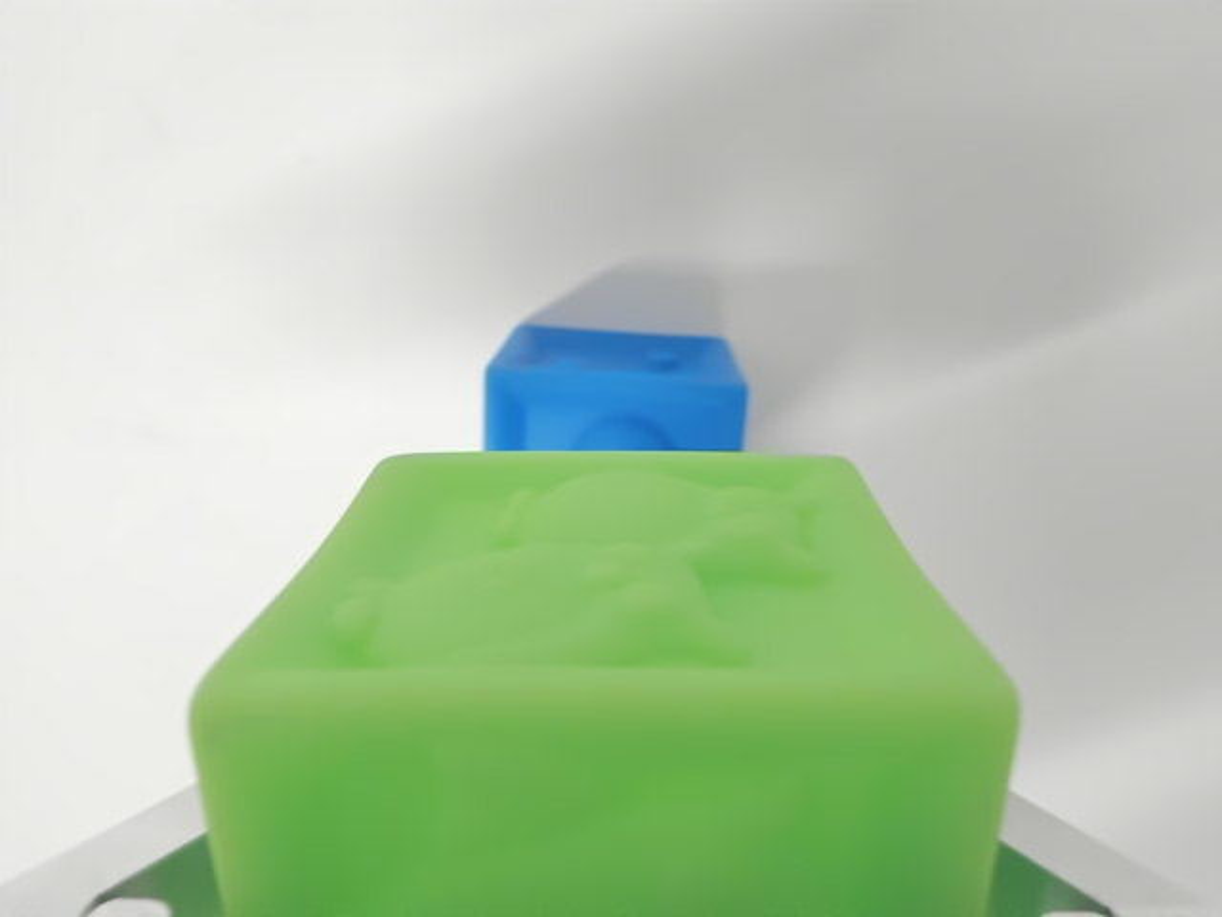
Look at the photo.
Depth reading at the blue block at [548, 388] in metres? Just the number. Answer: 0.193
